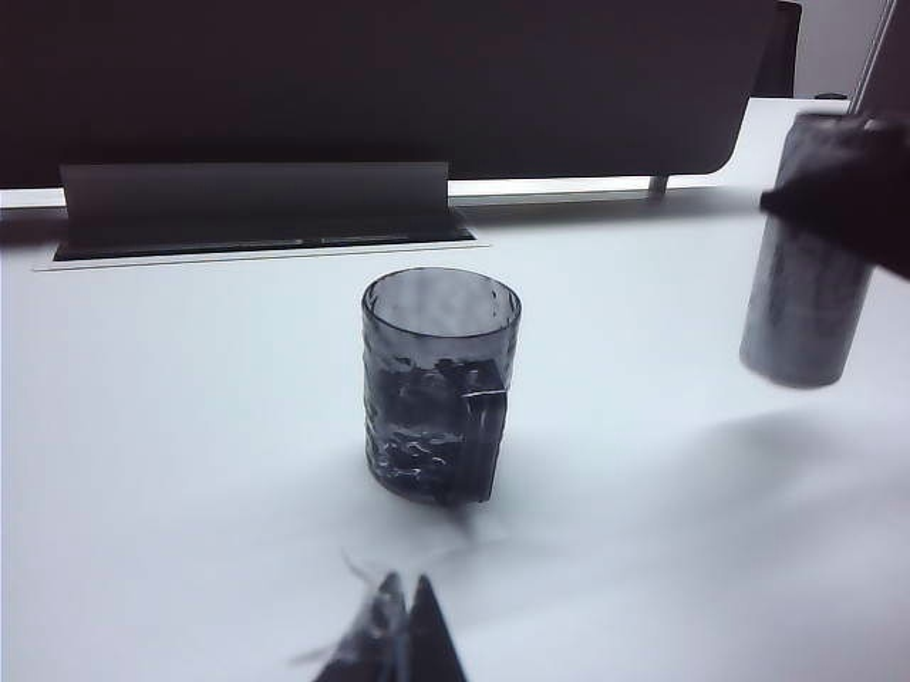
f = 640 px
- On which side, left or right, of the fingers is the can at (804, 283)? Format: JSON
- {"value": "right"}
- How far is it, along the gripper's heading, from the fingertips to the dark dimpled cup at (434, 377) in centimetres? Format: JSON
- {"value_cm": 18.0}
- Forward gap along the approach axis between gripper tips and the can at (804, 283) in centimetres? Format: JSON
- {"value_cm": 25.1}
